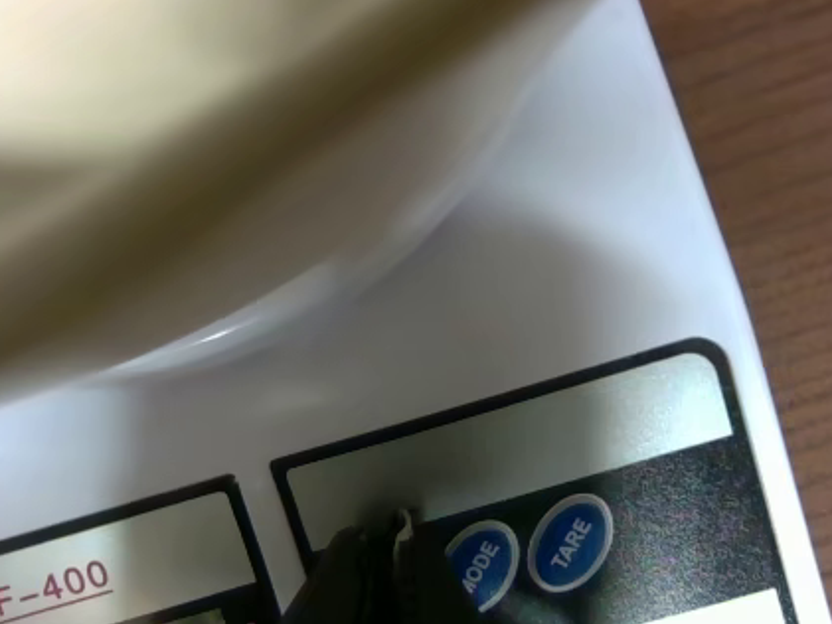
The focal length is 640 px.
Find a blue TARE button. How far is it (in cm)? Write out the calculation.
Location: (570, 544)
Edge pixels: (534, 579), (607, 506)
Apparent size = √((607 − 534)² + (579 − 506)²) = 103 px
Physical size ≈ 1.6 cm
Distance from the camera = focal length × physical size / apparent size = 640 × 1.6 / 103 = 9.9 cm
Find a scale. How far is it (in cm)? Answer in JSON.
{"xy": [60, 549], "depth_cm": 10.4}
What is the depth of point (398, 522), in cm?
10.1
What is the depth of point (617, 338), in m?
0.099
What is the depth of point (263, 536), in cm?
10.2
